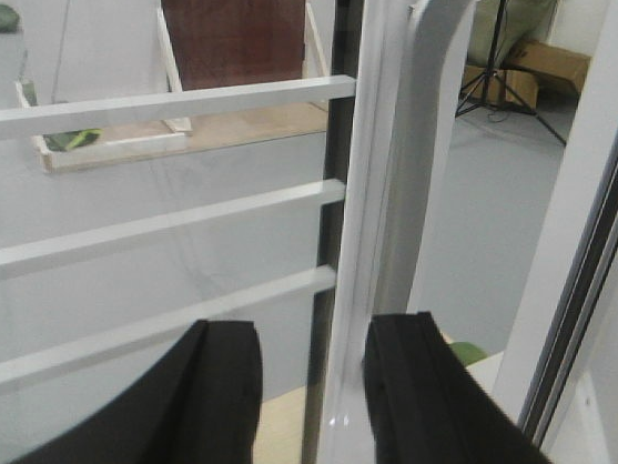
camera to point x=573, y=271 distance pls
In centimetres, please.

I'd say 57.1 centimetres.

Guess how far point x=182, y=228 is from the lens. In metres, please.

It's roughly 0.337 metres from the lens.

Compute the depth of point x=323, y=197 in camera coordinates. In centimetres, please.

32.4 centimetres, roughly.

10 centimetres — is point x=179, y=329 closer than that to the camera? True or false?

False.

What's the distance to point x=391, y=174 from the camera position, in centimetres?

It's about 31.8 centimetres away.

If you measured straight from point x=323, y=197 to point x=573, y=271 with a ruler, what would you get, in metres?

Roughly 0.367 metres in a straight line.

